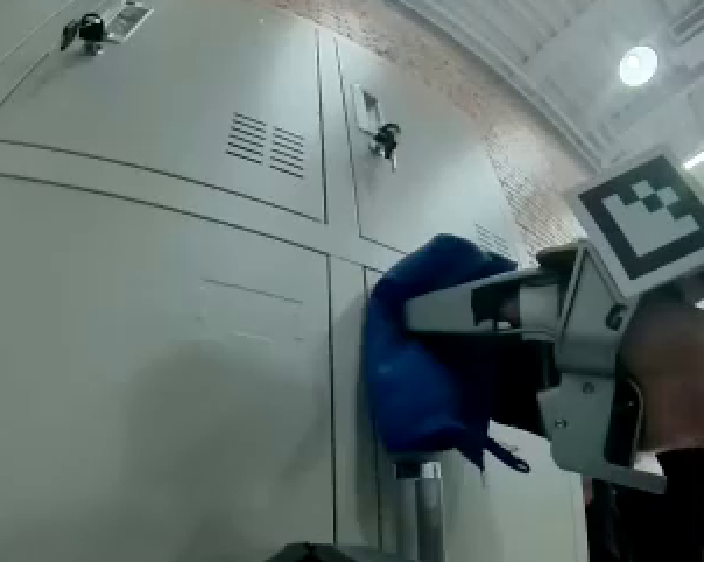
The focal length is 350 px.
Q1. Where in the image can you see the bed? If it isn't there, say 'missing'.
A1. missing

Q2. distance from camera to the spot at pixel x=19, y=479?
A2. 9.6 cm

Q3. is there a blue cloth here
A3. yes

